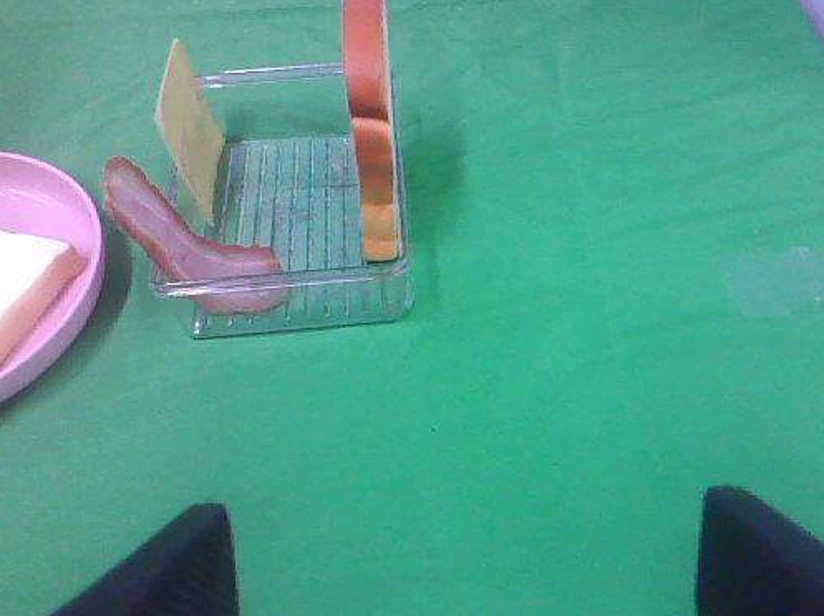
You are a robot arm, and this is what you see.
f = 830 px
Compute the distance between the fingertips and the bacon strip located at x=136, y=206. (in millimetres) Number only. 350
